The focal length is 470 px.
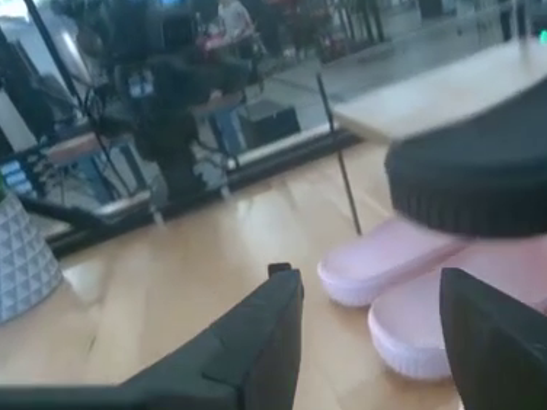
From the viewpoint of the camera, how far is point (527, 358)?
0.212 ft

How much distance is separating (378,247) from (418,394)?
155 millimetres

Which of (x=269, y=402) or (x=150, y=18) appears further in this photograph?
(x=150, y=18)

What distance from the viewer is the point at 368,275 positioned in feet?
1.23

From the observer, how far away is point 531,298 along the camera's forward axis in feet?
0.95

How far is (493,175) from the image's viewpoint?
12.6cm

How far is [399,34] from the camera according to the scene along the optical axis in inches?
159.22

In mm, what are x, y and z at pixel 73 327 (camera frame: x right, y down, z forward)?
(-209, 130, 525)

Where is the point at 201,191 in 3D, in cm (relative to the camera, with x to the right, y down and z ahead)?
(-10.8, -2.1, 75.4)

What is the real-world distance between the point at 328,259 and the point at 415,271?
79mm

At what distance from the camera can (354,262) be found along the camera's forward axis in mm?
400

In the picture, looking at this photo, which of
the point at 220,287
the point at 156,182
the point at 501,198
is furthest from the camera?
the point at 156,182

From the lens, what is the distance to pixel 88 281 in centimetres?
63.2

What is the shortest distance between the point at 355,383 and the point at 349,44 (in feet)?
12.76

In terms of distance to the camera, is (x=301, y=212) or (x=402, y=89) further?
(x=301, y=212)

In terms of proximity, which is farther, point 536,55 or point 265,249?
point 265,249

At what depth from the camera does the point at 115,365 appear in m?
0.43

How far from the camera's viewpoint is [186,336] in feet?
1.41

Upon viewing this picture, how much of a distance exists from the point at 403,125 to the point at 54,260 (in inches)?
20.98

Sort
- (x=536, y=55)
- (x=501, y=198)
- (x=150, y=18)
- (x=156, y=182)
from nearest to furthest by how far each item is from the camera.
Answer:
1. (x=501, y=198)
2. (x=536, y=55)
3. (x=150, y=18)
4. (x=156, y=182)

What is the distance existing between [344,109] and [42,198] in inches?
20.83

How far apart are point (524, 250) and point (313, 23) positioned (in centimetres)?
371.3

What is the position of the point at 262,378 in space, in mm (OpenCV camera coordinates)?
(-1, 24, 65)
